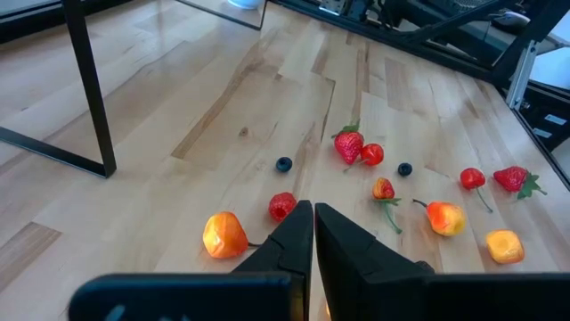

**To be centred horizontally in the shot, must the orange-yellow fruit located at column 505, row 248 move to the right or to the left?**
left

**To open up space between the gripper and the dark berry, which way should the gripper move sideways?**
right

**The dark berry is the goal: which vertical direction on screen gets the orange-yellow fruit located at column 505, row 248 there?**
up

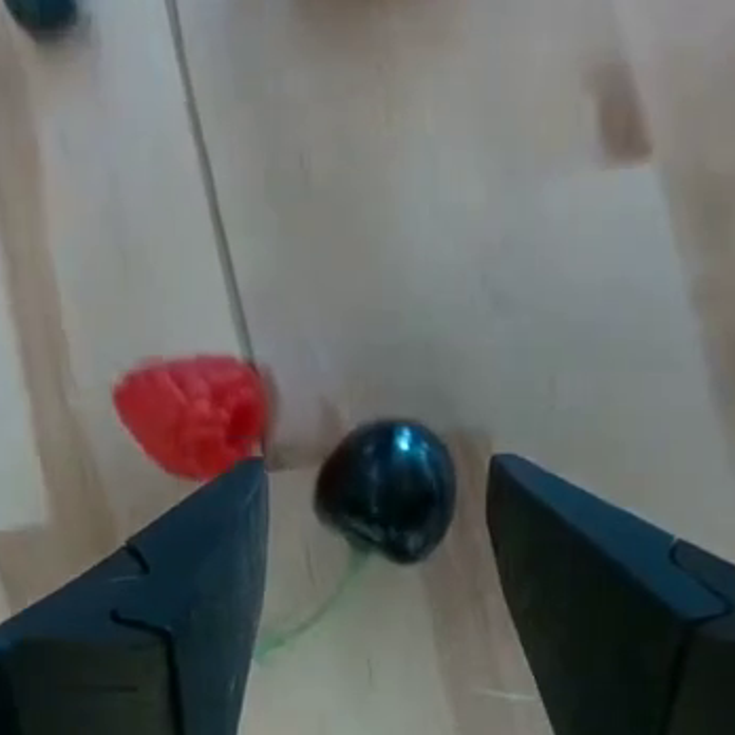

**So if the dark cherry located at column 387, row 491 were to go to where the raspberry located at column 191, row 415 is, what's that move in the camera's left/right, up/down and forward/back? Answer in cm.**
left: 3.3, up: 1.3 and forward: 0.2

